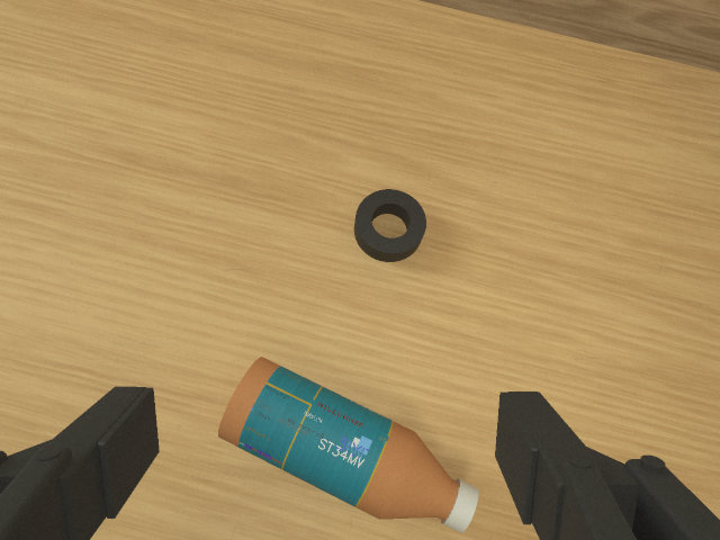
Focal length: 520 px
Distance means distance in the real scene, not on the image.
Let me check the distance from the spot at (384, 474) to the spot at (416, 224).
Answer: approximately 19.9 centimetres
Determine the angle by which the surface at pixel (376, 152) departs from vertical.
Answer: approximately 90 deg
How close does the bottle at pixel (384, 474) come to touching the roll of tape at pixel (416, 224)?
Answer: approximately 11.8 centimetres
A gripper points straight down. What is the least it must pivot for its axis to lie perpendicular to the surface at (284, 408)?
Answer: approximately 6 deg
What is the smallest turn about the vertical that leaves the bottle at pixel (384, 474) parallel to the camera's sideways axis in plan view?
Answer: approximately 25 deg
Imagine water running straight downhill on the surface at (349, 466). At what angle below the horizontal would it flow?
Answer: approximately 20 deg
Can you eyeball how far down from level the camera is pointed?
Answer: approximately 68 deg
